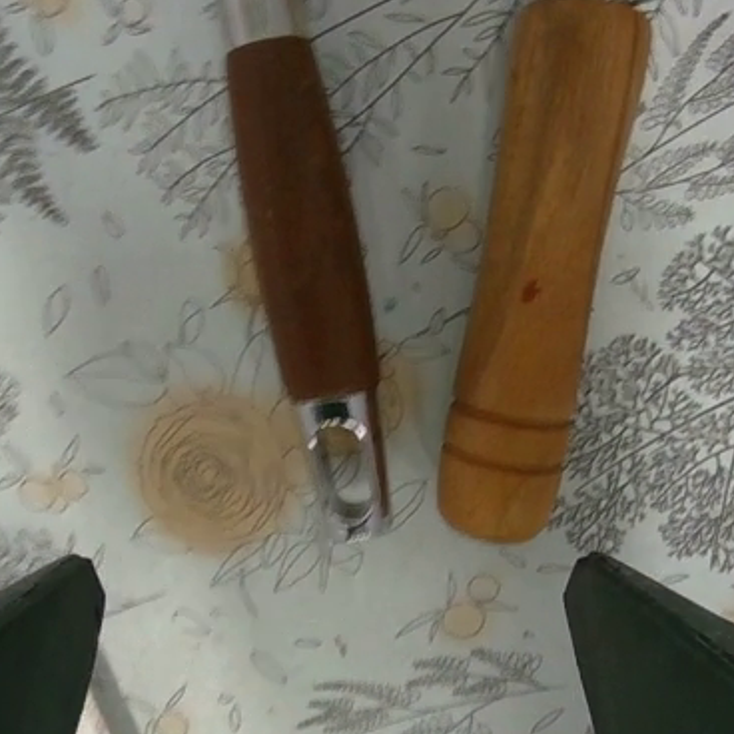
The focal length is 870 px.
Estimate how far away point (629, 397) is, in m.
0.21
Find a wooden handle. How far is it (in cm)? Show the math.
Position in the image: (585, 38)
Endpoints: (483, 260), (595, 279)
Size in pixels = √((595 - 483)² + (279 - 260)²) = 114 px
Actual size ≈ 2.4 cm
Distance = focal length · actual size / size in pixels = 870 · 2.4 / 114 = 18.3 cm
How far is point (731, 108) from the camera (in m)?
0.20
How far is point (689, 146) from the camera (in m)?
0.20
